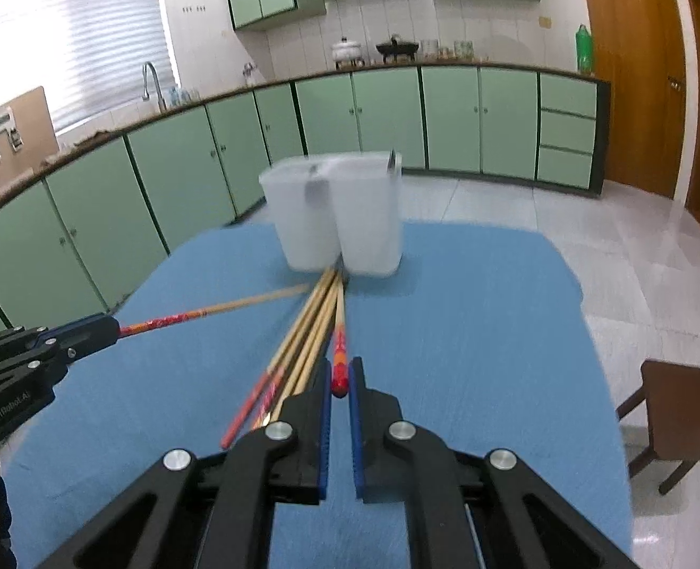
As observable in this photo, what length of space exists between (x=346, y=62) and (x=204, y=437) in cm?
243.8

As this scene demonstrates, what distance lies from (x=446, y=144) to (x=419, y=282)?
183.8cm

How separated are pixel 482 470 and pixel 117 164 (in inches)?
61.66

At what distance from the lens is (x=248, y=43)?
6.951ft

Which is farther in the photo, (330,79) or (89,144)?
(330,79)

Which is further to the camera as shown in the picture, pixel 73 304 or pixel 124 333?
pixel 73 304

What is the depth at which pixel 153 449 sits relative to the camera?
0.216m

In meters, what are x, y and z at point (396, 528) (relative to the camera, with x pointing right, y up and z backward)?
(0.030, -0.151, -0.159)

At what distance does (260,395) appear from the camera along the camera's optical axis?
0.258 m

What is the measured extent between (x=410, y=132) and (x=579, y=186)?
1152 millimetres

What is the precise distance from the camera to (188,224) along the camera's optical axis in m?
1.507

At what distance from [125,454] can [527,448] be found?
1.079 ft

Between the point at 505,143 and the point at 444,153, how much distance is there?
0.410 metres

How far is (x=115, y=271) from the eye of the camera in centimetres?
118.9

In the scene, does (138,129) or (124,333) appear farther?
(138,129)

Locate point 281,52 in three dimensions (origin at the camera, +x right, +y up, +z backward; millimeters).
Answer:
(-589, 2084, -2335)

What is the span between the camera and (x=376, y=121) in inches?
77.68

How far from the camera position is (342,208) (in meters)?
0.326

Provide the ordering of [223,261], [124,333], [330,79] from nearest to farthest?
1. [124,333]
2. [223,261]
3. [330,79]

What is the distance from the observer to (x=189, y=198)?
147.7 cm

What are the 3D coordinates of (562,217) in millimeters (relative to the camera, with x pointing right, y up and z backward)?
(1130, 357, -1442)

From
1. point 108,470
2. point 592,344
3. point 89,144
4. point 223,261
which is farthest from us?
point 89,144

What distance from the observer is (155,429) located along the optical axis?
0.232m
